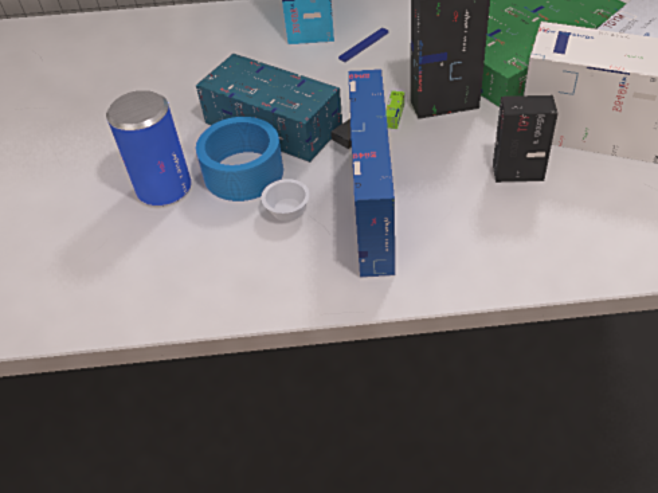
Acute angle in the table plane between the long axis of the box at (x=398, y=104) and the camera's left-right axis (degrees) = 76
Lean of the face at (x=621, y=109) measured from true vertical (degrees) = 0
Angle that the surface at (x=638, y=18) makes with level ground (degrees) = 0
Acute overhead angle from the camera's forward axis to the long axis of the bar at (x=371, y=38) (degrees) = 48
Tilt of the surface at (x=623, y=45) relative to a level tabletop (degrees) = 0
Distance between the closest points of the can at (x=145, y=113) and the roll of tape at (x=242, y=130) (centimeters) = 1.4
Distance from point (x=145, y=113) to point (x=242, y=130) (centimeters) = 13.9
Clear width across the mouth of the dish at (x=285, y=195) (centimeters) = 4.5
